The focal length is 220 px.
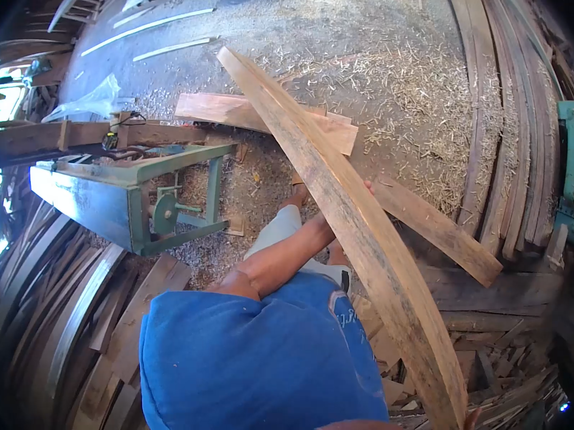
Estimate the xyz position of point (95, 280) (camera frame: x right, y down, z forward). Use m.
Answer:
(-1.392, 0.468, 1.093)

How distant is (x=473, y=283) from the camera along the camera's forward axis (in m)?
1.091

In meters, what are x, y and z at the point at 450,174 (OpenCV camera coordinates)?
(0.944, -0.238, 0.996)

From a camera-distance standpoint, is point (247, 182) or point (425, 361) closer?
point (425, 361)

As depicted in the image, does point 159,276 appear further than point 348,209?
Yes

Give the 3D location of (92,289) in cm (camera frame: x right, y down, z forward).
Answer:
(-137.3, 51.8, 102.7)

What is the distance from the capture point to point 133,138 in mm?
700

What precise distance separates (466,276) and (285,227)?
1345 millimetres

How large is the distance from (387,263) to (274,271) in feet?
0.628

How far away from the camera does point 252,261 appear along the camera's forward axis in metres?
0.377

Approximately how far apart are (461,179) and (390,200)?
53.8 cm

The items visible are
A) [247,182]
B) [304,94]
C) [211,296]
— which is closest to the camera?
[211,296]

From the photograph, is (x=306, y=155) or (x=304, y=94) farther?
(x=304, y=94)

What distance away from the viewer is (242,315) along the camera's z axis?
0.185 metres

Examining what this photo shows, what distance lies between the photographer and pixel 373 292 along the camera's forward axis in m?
0.293

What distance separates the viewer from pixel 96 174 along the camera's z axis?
612 mm

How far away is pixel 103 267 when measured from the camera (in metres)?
1.195

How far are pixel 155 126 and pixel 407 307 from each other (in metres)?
1.066

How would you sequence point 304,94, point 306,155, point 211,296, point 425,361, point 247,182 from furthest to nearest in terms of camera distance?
point 247,182 → point 304,94 → point 306,155 → point 425,361 → point 211,296

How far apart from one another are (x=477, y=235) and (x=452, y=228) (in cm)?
35.2

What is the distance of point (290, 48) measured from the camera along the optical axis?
0.991m

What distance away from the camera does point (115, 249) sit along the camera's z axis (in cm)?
134.9

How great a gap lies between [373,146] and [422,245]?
27.02 inches
